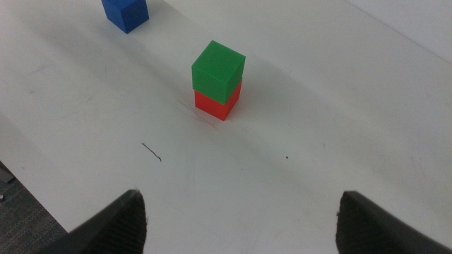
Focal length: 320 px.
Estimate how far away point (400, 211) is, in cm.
42.8
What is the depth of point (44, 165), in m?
0.417
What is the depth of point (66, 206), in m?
0.395
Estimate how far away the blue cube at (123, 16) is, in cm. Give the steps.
Real size: about 6.6 cm
Edges: (107, 16), (148, 16)
Size in pixels = 148 - 107 = 41 px
Distance from the camera = focal length * real size / size in pixels = 320 * 6.6 / 41 = 51.5 cm
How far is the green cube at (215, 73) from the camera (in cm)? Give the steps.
Real size: about 6.7 cm
Edges: (205, 94), (228, 48)
Size in pixels = sqrt((228 - 205)^2 + (94 - 48)^2) = 51 px
Distance from the camera = focal length * real size / size in pixels = 320 * 6.7 / 51 = 42.0 cm
